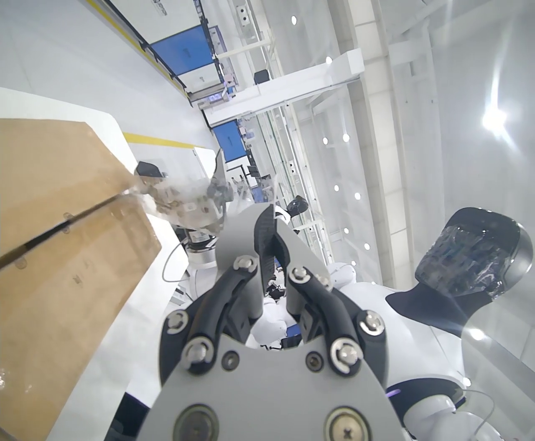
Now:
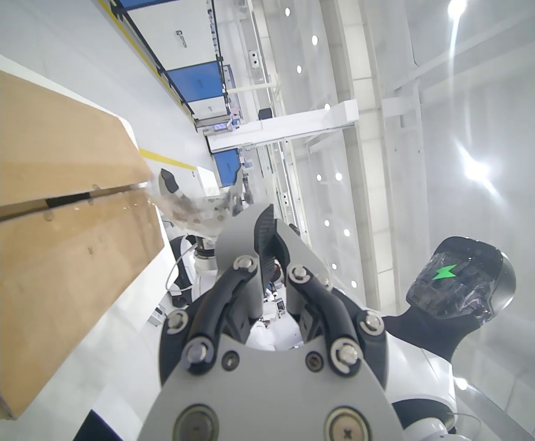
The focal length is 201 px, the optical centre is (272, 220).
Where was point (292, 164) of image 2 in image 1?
[295, 129]
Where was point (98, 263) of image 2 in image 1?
[89, 290]
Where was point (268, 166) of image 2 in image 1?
[270, 134]
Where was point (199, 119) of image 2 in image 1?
[192, 92]
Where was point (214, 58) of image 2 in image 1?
[198, 22]
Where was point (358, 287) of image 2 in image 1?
[371, 249]
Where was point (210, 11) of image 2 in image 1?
out of view
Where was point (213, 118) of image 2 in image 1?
[207, 89]
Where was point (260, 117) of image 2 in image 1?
[256, 82]
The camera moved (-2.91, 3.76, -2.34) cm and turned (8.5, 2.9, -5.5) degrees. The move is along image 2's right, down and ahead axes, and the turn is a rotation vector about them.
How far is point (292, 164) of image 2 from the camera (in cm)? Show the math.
Match in image 1: (295, 129)
Lens distortion: small
Without the rotation = (295, 129) rotated by (-8.5, -2.9, 5.5) degrees = (291, 165)
Parallax in x = 291 - 292 = -1 px, too small to triangulate
Depth ≈ 943.8 cm
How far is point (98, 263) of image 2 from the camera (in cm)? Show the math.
Match in image 1: (89, 290)
Lens distortion: too large to triangulate
Depth ≈ 20.6 cm
